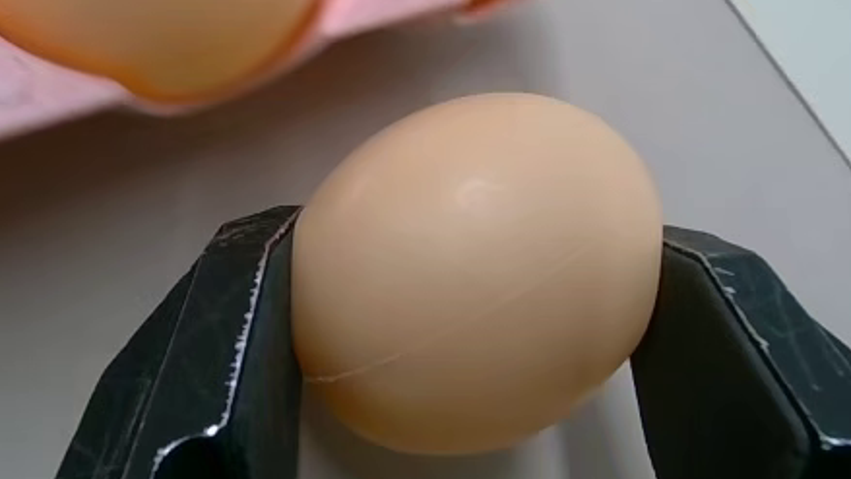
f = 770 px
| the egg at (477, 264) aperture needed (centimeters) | 4.0 |
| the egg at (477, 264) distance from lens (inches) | 3.0 |
